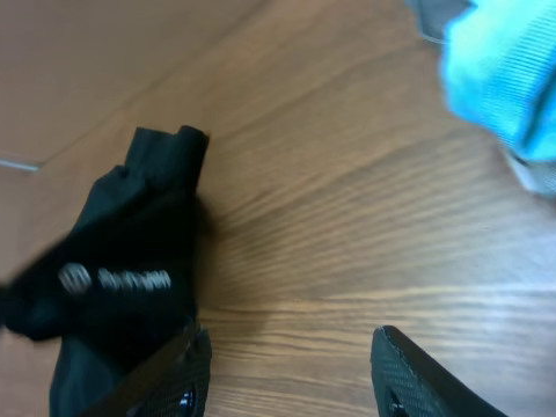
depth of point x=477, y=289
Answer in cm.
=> around 26.2 cm
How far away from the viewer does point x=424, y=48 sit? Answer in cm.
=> around 32.6 cm
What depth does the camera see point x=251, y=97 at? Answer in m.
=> around 0.466 m
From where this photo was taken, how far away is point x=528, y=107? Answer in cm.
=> around 15.8 cm
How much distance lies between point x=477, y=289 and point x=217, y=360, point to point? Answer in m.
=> around 0.283 m
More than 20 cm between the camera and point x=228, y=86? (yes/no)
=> yes
